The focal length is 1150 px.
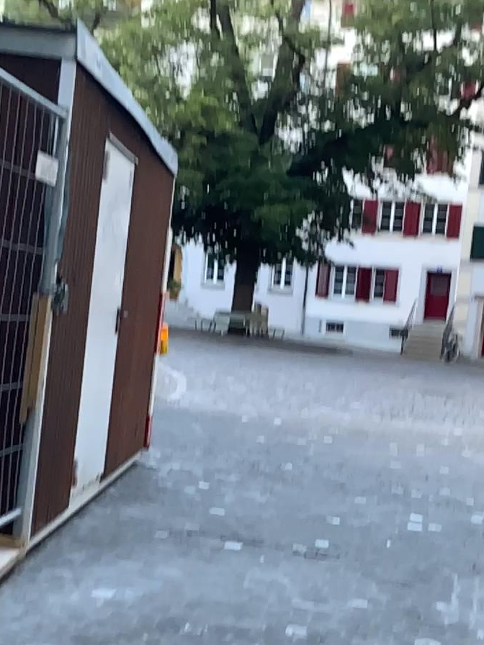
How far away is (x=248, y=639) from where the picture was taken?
14.5 feet

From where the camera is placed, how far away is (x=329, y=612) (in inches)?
191

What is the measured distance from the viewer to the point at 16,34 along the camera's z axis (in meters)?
4.53

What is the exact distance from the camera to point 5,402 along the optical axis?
15.7 ft

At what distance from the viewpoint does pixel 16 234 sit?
469cm
